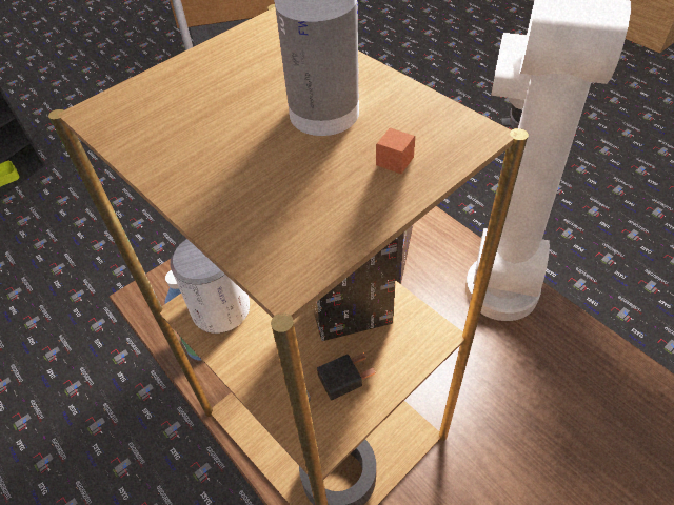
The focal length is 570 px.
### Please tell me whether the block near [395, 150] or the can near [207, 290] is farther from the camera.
the can

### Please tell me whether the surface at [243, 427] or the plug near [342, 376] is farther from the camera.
the surface at [243, 427]

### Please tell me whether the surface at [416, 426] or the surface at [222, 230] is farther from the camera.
the surface at [416, 426]

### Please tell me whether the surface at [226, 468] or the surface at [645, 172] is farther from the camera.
the surface at [645, 172]

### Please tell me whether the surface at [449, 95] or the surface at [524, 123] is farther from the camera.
the surface at [449, 95]

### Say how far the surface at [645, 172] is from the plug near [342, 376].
84.1 in

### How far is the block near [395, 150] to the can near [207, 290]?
12.2 in

